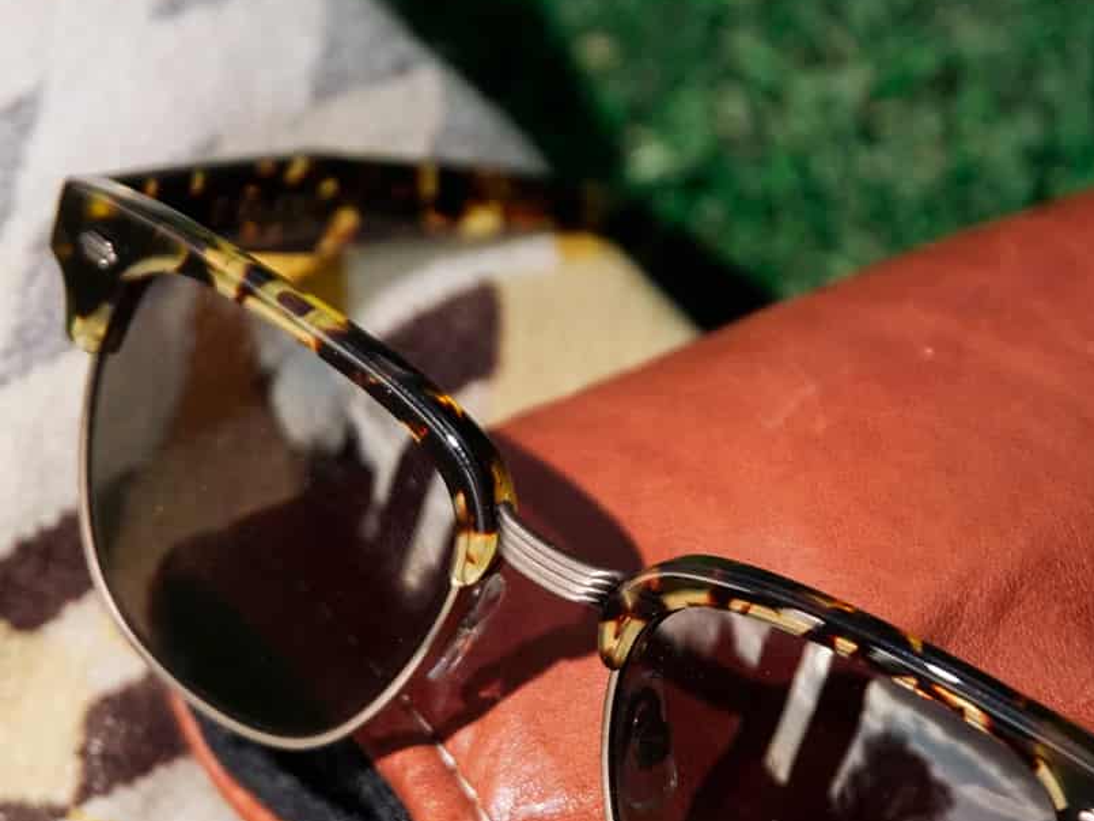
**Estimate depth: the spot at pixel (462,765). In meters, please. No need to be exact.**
0.29 m

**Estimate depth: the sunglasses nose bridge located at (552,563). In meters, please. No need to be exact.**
0.29 m

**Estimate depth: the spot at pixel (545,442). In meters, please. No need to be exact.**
0.31 m

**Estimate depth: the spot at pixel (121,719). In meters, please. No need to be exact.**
0.33 m

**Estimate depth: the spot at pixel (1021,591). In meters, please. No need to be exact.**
0.29 m

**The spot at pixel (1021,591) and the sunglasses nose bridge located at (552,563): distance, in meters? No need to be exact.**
0.05 m

